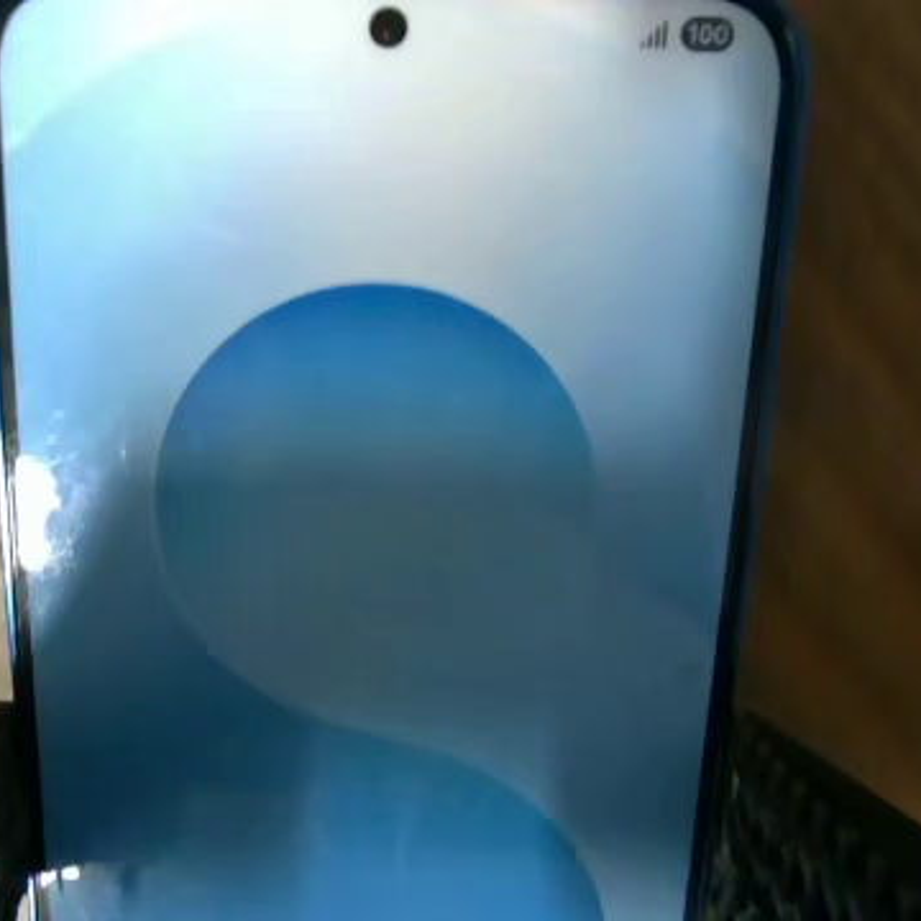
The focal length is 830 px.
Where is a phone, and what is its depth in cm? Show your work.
Position in the image: (385, 228)
Opposite edges: (1, 460), (755, 460)
Span in pixels = 755 − 1 = 754 px
True span ≈ 7.3 cm
Distance from the camera = focal length × true span ÷ span in pixels = 830 × 7.3 ÷ 754 = 8.0 cm
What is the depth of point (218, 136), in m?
0.074
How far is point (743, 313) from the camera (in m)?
0.077
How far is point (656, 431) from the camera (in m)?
0.078
